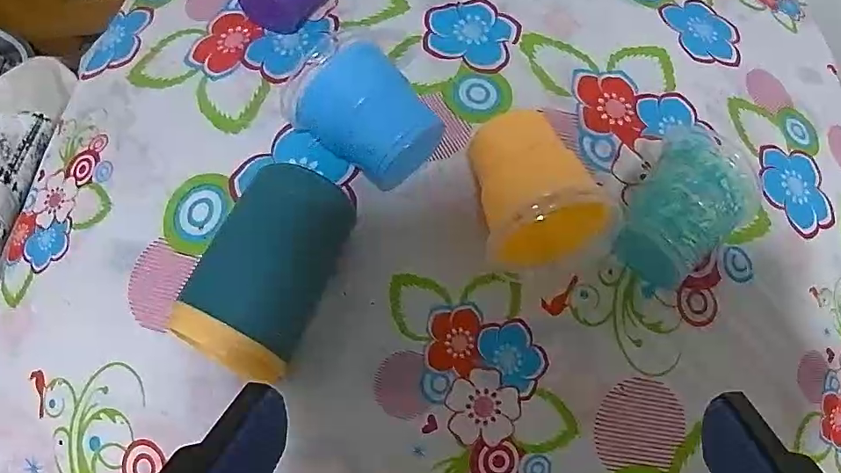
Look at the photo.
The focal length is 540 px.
If a tape measure were stretched from the orange cup seen at (x=536, y=188) to the blue cup seen at (x=369, y=127), which way would it unroll in the image, right or left?
[A] right
[B] left
Answer:
[B] left
An arrow drawn on the photo from the orange cup seen at (x=536, y=188) to the blue cup seen at (x=369, y=127) points which way horizontally, right or left?
[A] right
[B] left
Answer:
[B] left
